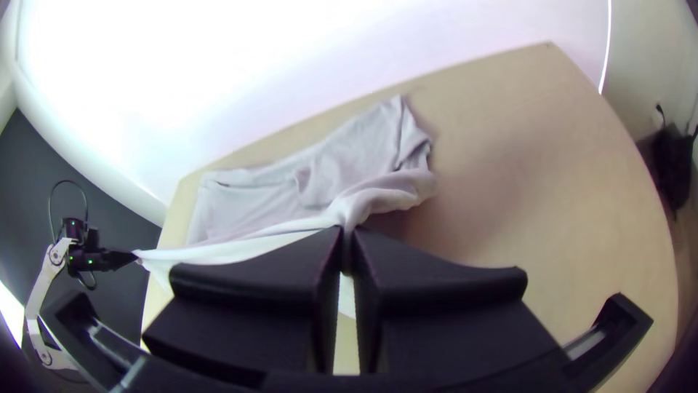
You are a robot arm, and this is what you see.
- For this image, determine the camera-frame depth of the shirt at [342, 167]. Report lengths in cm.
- The shirt at [342, 167] sits 39.8 cm from the camera.
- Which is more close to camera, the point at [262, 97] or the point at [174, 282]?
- Of the point at [174, 282] and the point at [262, 97], the one nearer the lens is the point at [174, 282].
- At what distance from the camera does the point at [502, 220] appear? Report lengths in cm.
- The camera depth at the point at [502, 220] is 23.9 cm.
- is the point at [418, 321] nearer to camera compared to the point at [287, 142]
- Yes.
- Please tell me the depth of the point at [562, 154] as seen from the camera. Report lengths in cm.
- Along the camera's viewing axis, the point at [562, 154] is 23.0 cm out.
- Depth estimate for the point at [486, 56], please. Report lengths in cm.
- The photo places the point at [486, 56] at a depth of 39.2 cm.
